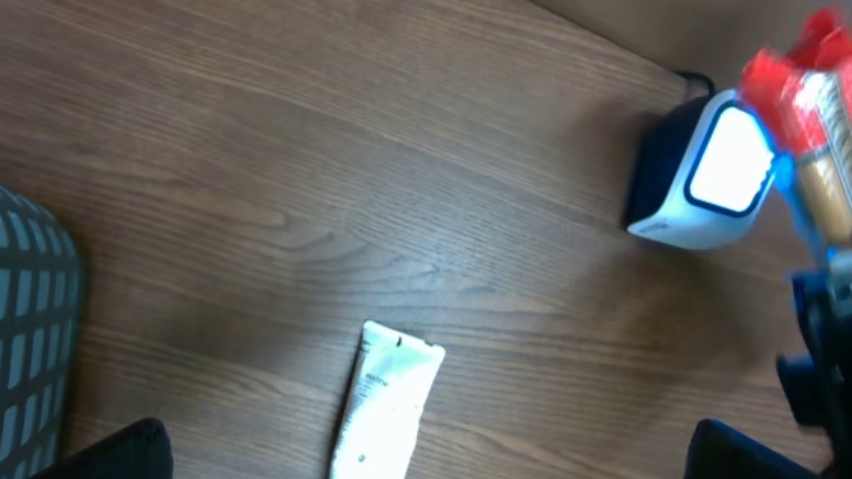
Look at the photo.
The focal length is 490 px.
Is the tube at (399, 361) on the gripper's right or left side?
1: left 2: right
1
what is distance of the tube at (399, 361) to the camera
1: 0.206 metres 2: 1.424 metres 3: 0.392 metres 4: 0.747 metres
3
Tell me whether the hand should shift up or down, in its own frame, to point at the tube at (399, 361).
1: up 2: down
2
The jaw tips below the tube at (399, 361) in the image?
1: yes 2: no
1
